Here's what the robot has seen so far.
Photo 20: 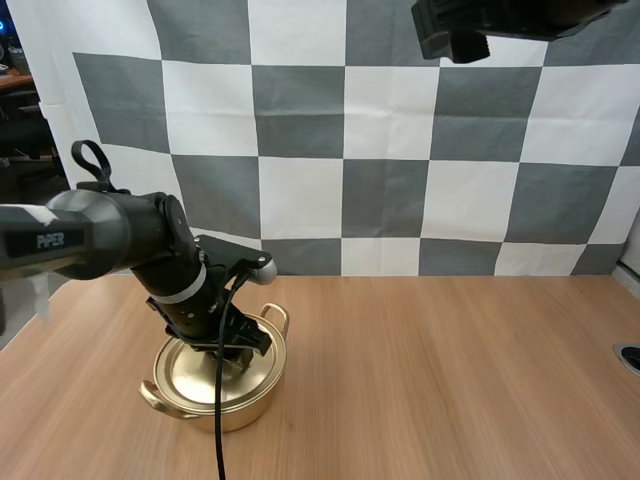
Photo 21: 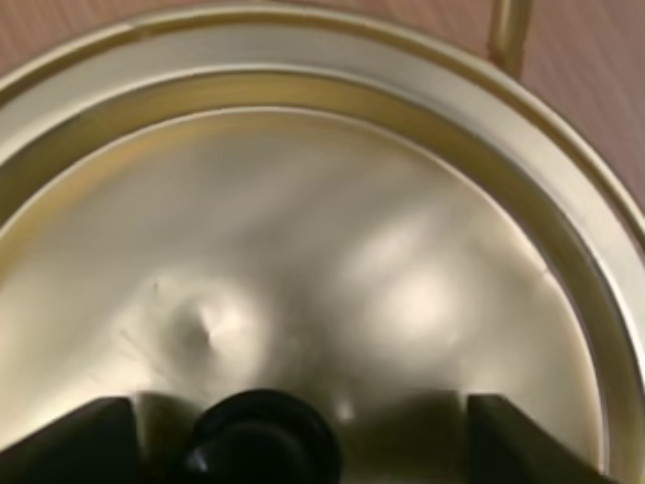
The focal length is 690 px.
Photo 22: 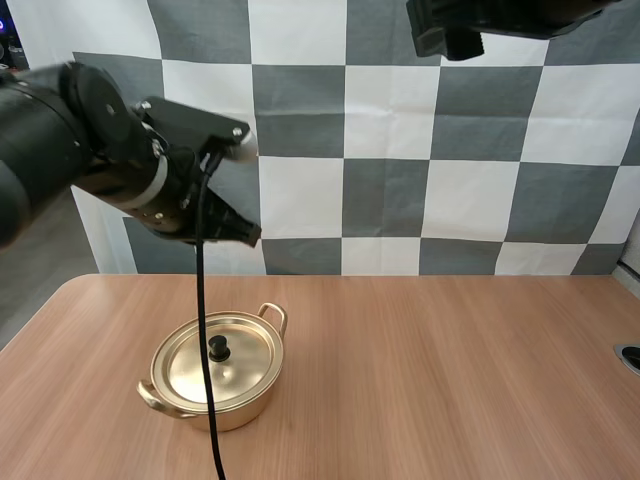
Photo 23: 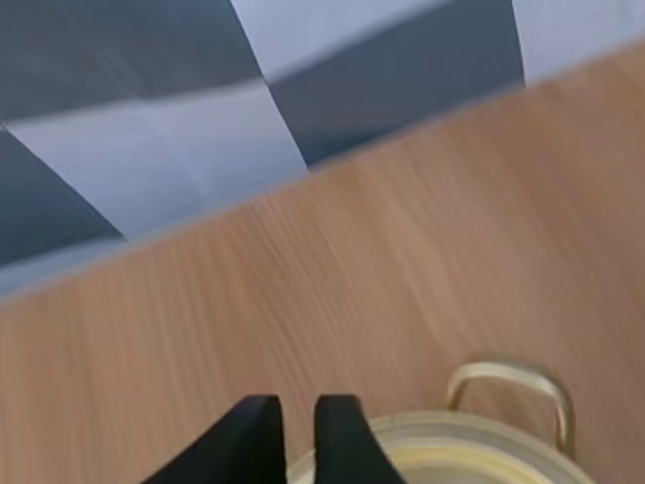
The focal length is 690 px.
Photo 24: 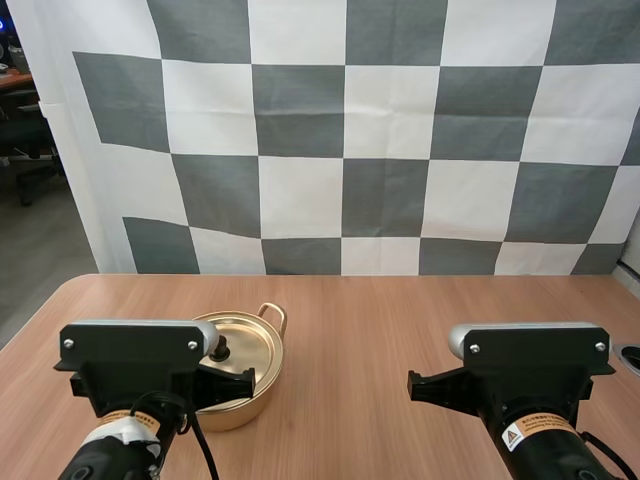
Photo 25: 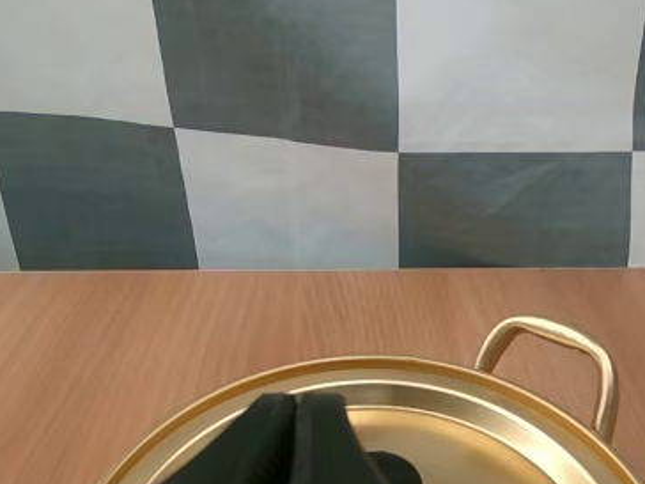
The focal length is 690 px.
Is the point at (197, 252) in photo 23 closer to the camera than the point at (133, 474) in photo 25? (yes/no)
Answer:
No.
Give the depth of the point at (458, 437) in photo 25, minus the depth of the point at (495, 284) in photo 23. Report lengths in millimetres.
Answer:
-151 mm.
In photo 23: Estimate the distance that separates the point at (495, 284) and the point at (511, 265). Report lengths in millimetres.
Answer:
16 mm.
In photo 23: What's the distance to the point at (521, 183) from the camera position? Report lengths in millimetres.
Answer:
418 mm.
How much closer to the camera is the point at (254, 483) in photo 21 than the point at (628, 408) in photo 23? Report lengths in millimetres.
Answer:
230 mm.
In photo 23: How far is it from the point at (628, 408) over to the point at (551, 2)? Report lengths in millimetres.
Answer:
247 mm.
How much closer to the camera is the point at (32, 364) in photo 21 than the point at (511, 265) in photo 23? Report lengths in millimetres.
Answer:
255 mm.
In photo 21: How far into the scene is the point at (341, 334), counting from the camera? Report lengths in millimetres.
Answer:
134 mm.
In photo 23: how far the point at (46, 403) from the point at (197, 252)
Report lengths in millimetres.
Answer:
127 mm.
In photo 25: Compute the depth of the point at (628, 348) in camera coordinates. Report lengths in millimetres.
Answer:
378 mm.
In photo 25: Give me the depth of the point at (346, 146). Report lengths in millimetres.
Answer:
455 mm.
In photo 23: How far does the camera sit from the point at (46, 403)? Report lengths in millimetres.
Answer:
427 mm.
